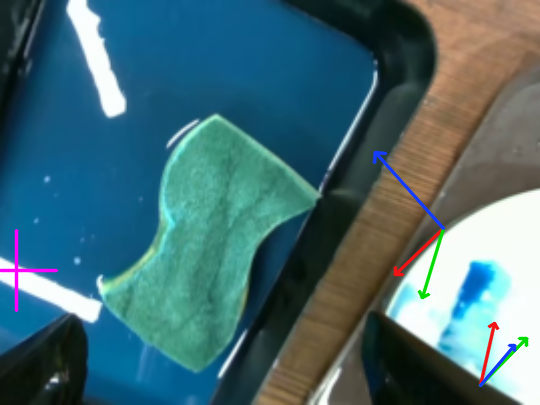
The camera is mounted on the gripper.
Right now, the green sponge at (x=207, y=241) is 0.082 m from the gripper tips.
